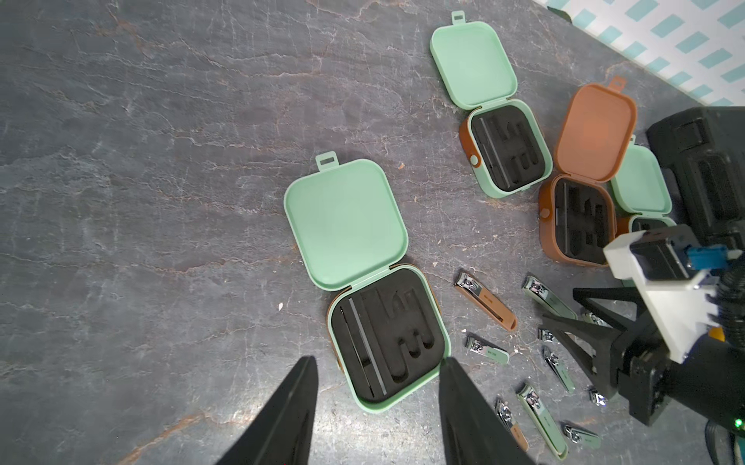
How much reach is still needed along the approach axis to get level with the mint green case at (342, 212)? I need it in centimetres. 18.0 centimetres
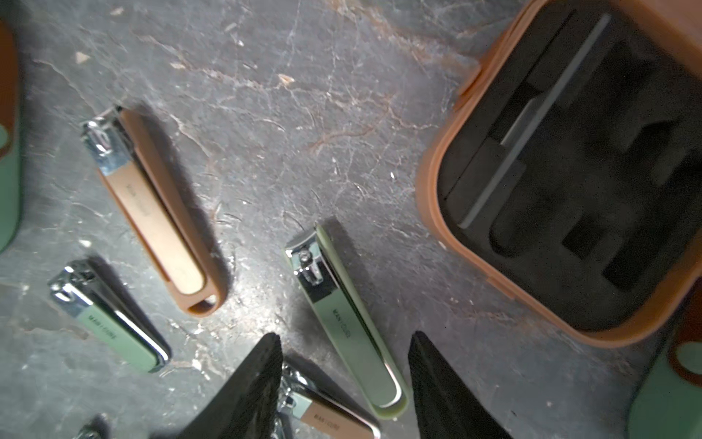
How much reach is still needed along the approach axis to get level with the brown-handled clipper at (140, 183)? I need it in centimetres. 2.9 centimetres
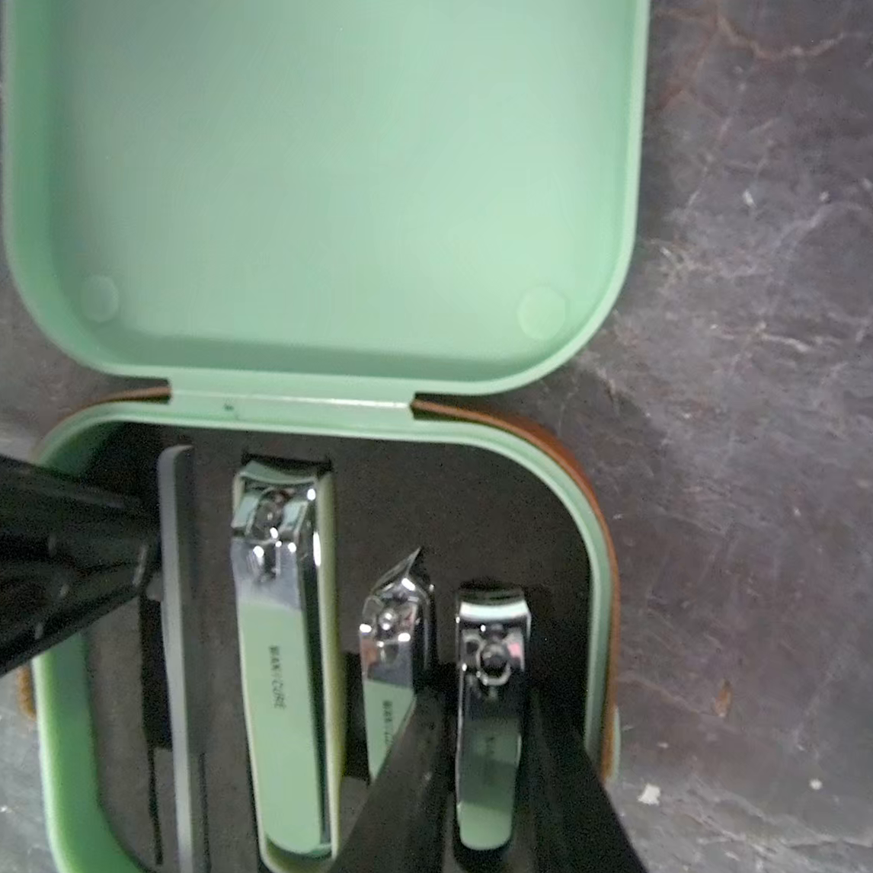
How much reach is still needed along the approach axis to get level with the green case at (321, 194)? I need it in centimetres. 3.9 centimetres
